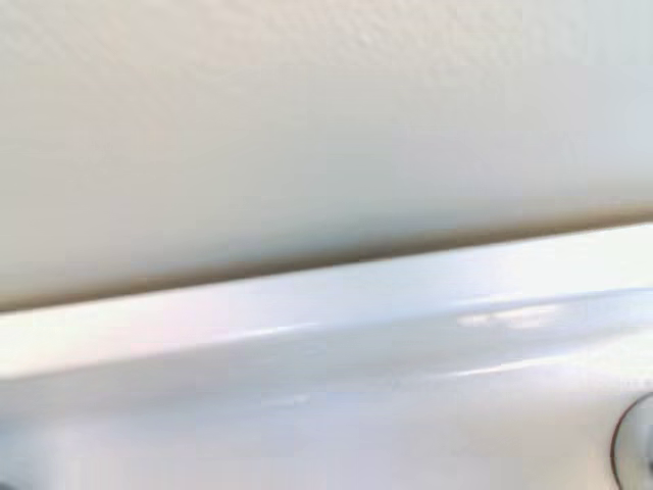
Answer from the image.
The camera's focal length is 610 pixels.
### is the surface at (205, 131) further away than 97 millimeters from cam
yes

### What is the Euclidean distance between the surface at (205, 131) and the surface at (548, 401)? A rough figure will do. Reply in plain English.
Measured point to point, the surface at (205, 131) and the surface at (548, 401) are 170 millimeters apart.

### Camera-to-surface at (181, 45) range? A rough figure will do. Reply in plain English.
Relative to the camera, the surface at (181, 45) sits at a depth of 178 millimeters.

